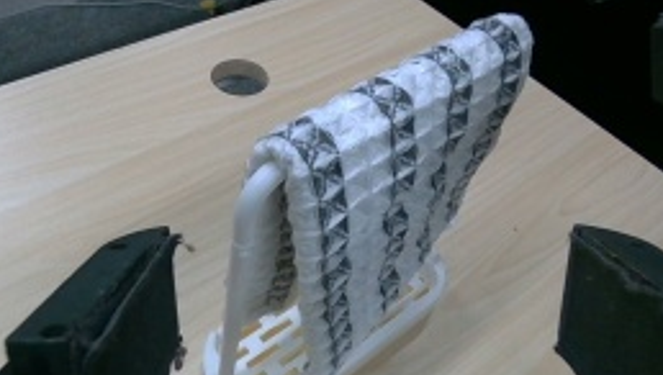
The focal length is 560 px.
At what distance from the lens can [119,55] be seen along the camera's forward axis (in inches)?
18.90

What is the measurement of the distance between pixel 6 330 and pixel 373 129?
0.257 meters

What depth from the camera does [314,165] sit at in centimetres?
16.1

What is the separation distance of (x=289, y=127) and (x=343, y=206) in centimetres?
3.0

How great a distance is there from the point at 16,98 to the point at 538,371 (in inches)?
16.59

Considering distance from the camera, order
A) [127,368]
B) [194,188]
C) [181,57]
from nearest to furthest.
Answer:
[127,368] < [194,188] < [181,57]

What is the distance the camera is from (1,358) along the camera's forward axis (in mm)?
296

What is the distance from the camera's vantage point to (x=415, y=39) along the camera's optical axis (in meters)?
0.565

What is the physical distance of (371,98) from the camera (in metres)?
0.180

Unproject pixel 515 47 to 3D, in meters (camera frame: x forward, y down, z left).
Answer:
(0.224, -0.055, -0.073)

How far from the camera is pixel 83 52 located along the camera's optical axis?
4.703 feet

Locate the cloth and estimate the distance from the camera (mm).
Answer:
(384,181), 187 mm

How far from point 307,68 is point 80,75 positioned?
190 millimetres

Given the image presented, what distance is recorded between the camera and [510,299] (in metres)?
0.379

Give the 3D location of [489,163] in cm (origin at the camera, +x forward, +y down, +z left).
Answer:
(46.4, -2.0, -13.0)

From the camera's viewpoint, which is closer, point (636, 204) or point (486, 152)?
point (486, 152)

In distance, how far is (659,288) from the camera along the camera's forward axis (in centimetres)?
6.5

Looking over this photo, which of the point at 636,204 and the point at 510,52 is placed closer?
the point at 510,52
